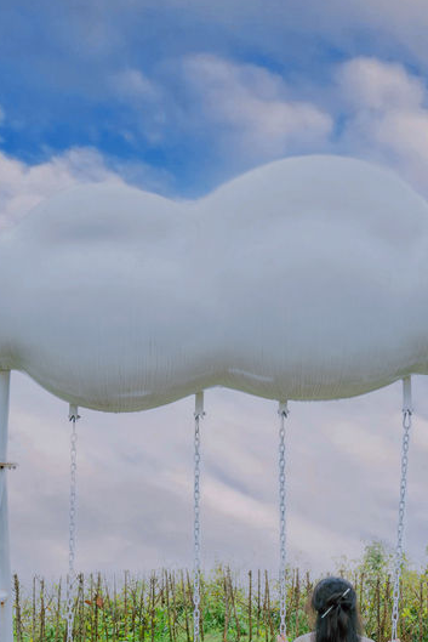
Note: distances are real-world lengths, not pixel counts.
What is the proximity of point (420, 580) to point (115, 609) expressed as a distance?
335 centimetres

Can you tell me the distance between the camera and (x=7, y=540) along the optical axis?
443 cm

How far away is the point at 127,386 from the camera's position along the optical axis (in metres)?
4.03

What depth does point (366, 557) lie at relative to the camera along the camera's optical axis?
1071cm

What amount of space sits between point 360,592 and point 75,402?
692 centimetres

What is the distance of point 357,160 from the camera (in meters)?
4.23

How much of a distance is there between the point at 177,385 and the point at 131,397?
21 centimetres

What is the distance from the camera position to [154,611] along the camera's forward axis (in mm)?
10463

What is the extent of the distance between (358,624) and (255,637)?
22.6 ft

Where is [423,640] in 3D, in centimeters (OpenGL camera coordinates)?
(218, -331, -951)

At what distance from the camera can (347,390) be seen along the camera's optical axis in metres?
4.04

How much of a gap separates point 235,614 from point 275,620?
555 mm

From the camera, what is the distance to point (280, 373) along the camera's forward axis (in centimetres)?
395

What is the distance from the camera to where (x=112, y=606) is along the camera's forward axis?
1075 centimetres

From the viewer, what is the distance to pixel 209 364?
13.2 feet

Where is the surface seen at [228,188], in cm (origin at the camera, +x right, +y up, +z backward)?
(7, 59, -424)

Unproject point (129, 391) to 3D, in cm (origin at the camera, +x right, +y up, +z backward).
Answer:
(-36, -30, -405)
